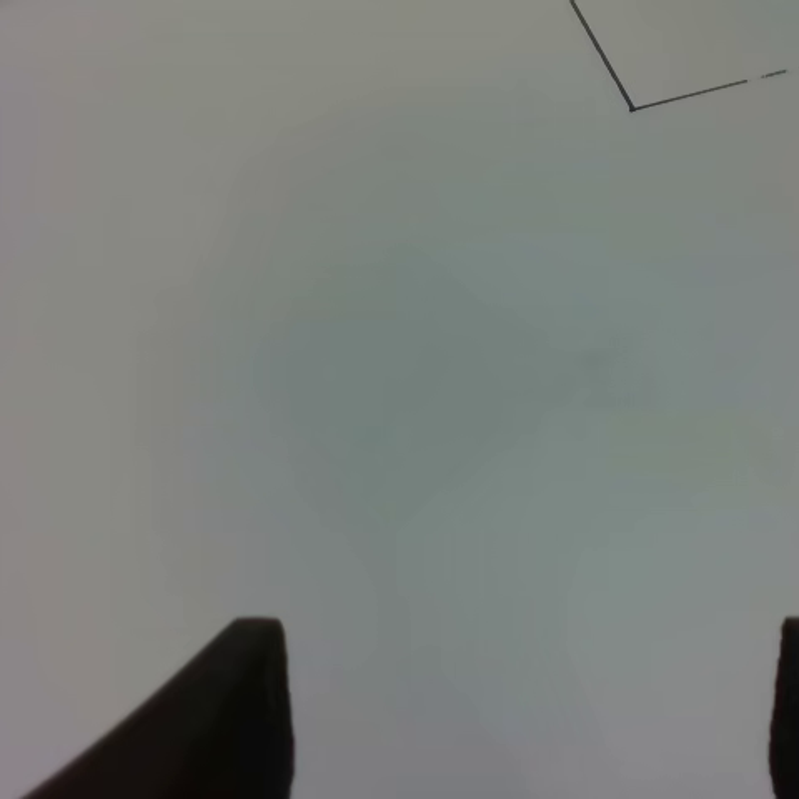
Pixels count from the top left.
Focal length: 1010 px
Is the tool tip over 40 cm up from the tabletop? Nope.
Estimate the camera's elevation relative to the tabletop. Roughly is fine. The camera is at 35 cm.
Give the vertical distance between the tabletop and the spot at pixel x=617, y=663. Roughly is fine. Its height is 0 cm.
